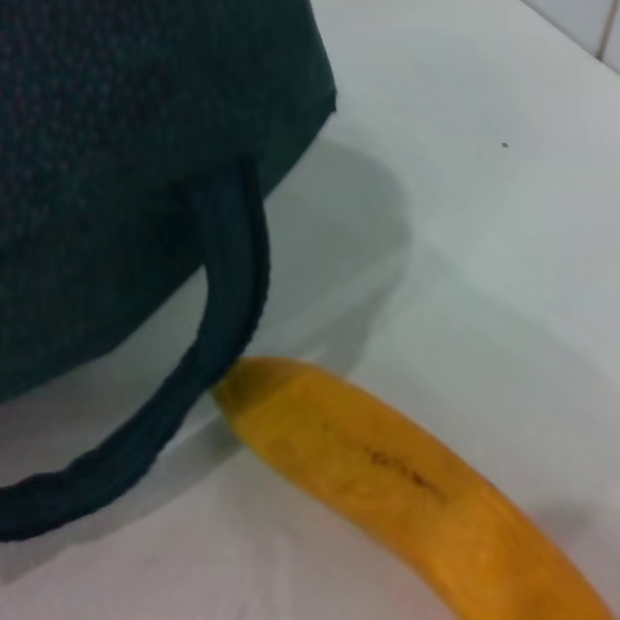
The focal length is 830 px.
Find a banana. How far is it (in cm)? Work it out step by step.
Position in the image: (342, 445)
Edges: (382, 542), (453, 454)
Size in the image = sqrt((453 - 382)^2 + (542 - 454)^2) = 113 px
Physical size ≈ 3.0 cm
Distance from the camera = focal length * physical size / size in the image = 830 * 3.0 / 113 = 22.0 cm
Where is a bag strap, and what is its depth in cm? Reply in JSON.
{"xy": [22, 510], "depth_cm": 21.9}
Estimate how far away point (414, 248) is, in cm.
30.8
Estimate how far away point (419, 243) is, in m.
0.309
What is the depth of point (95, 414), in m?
0.262
